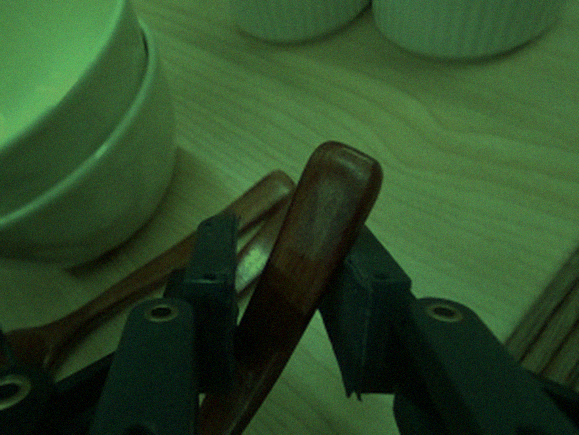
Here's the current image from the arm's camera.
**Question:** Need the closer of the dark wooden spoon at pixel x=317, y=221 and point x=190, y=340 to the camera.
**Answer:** Point x=190, y=340

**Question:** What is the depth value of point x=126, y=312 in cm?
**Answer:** 16.2 centimeters

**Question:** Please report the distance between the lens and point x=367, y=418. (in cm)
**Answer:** 13.0 centimeters

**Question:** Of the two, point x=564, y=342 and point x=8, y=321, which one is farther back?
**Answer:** Point x=8, y=321

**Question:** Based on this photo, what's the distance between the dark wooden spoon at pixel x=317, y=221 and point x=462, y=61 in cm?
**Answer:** 15.8 centimeters

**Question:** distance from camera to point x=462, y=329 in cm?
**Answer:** 6.8 centimeters

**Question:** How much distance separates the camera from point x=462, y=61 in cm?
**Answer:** 20.1 centimeters

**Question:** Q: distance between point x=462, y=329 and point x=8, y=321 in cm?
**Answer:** 18.5 centimeters

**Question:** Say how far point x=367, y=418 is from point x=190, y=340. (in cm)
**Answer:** 8.9 centimeters

